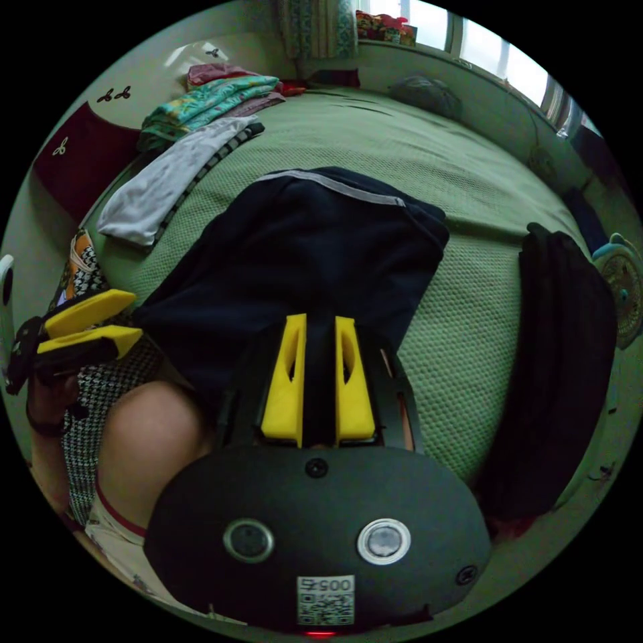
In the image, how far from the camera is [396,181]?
0.759 feet

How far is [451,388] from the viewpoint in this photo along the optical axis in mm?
152

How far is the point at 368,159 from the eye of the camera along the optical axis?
0.245 meters

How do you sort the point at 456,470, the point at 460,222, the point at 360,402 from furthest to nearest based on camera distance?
the point at 460,222
the point at 456,470
the point at 360,402

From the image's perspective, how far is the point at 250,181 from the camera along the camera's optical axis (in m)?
0.233

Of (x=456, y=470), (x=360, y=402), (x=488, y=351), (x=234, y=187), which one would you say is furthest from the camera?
(x=234, y=187)

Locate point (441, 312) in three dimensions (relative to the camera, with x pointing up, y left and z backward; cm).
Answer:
(1.5, -12.5, -17.7)

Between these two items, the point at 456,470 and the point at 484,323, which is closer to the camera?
the point at 456,470

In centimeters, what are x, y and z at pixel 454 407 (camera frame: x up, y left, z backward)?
(-7.9, -12.7, -14.6)

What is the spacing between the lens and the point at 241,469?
43 millimetres

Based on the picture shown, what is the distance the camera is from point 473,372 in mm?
154

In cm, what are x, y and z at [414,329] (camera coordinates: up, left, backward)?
(-0.4, -8.9, -17.3)

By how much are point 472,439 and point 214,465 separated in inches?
8.65

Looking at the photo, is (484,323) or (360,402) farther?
(484,323)

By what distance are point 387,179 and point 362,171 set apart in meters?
0.042

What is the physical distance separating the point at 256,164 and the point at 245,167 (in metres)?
0.021

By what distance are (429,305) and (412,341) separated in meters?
0.046

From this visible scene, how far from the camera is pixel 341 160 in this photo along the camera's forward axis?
0.798ft

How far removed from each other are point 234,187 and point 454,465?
0.468 metres

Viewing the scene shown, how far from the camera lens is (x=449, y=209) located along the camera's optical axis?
0.212 m

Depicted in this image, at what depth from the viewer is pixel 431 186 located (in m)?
0.231

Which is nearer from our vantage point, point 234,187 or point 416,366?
point 416,366

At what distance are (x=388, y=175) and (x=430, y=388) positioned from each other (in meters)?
0.311
